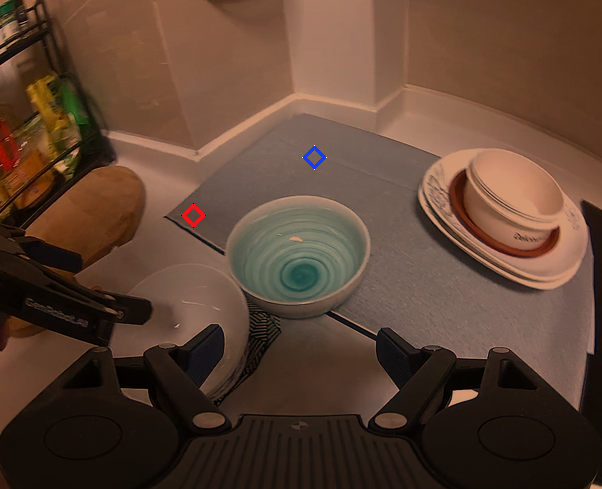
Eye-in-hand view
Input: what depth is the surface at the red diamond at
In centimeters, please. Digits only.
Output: 37.1
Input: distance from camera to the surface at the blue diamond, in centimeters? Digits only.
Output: 42.4
